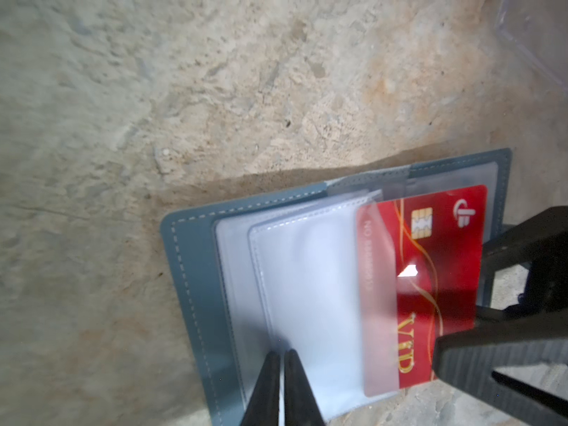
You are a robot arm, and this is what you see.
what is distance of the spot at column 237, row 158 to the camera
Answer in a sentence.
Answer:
The spot at column 237, row 158 is at a depth of 85mm.
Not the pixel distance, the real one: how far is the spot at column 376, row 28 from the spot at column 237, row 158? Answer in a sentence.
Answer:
The spot at column 376, row 28 and the spot at column 237, row 158 are 74mm apart.
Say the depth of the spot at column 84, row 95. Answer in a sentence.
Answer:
The spot at column 84, row 95 has a depth from the camera of 67mm.
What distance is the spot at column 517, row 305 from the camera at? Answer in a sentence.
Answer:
By my estimate, the spot at column 517, row 305 is 120mm from the camera.
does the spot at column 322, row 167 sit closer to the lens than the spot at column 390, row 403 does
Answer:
Yes
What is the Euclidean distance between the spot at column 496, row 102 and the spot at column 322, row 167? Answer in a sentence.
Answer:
As the crow flies, the spot at column 496, row 102 to the spot at column 322, row 167 is 109mm.
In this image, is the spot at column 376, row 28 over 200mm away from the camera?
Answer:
No
